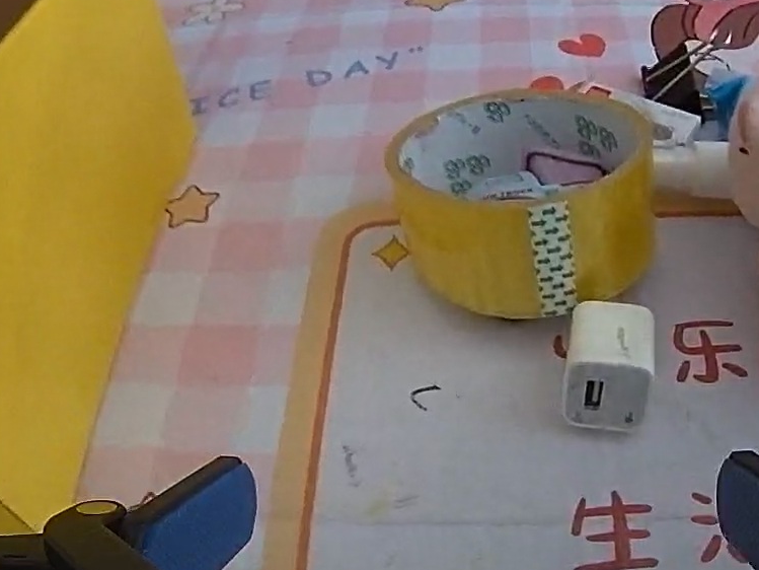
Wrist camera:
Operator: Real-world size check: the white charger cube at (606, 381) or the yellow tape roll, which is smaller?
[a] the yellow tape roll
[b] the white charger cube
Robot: b
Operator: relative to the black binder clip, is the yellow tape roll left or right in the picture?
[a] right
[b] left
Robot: b
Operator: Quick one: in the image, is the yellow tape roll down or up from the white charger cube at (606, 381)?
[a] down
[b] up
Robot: b
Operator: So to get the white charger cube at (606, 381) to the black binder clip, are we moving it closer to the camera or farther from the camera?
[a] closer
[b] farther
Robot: b
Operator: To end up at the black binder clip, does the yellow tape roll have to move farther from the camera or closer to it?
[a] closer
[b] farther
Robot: b
